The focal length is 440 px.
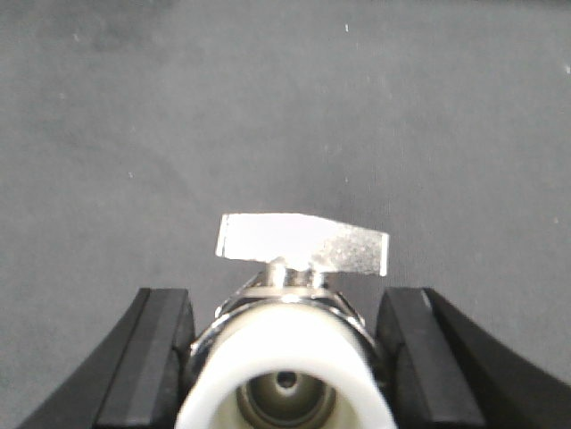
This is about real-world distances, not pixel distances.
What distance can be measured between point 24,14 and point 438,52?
2.118ft

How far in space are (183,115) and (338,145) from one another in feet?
0.696

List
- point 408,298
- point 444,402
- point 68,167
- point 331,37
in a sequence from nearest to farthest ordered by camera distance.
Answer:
point 444,402 → point 408,298 → point 68,167 → point 331,37

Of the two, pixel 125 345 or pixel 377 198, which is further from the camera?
pixel 377 198

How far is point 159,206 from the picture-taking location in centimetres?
52.3

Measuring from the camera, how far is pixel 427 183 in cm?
53.4

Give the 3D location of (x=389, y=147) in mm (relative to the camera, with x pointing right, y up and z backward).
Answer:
(133, 68, -564)

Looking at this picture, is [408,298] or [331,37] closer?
[408,298]

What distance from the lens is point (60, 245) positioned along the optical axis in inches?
19.53

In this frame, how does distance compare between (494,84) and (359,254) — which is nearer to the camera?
(359,254)

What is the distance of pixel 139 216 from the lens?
515 mm

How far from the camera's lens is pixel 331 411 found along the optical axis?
10.9cm

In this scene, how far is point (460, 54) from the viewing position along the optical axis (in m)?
0.648

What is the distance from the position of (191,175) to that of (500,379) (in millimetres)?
496

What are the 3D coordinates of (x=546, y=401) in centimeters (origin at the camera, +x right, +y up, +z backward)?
(4.2, -3.2, -7.1)

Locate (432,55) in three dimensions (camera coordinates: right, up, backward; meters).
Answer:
(0.215, 0.211, -0.650)

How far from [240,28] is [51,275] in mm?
445

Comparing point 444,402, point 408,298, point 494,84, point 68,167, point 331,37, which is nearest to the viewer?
point 444,402

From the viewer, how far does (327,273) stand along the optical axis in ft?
0.426

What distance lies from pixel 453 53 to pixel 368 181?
267 millimetres

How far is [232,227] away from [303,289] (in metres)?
0.044

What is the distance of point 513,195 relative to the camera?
523 mm

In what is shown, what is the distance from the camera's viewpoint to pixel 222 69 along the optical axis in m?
0.642
